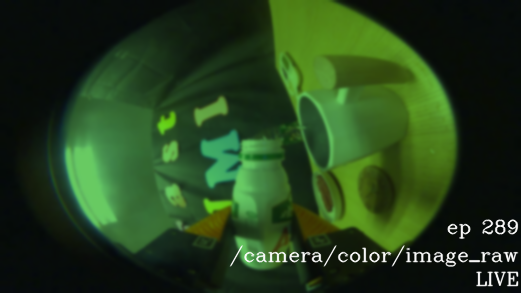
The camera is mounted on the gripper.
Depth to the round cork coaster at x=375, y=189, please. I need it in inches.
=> about 5 inches
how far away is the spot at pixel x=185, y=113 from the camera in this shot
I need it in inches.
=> about 33 inches
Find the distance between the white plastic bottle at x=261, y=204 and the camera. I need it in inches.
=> about 4 inches
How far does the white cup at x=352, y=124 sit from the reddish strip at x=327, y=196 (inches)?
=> about 12 inches
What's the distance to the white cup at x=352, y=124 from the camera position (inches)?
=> about 3 inches
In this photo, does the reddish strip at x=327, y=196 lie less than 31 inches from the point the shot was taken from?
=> yes
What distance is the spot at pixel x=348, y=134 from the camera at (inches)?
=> about 3 inches
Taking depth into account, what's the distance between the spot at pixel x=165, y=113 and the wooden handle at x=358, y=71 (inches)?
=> about 50 inches
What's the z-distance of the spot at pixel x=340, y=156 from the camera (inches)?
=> about 3 inches
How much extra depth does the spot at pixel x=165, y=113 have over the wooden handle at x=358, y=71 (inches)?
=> about 33 inches
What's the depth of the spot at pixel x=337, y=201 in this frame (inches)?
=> about 10 inches
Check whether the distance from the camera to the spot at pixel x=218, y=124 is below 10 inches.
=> no
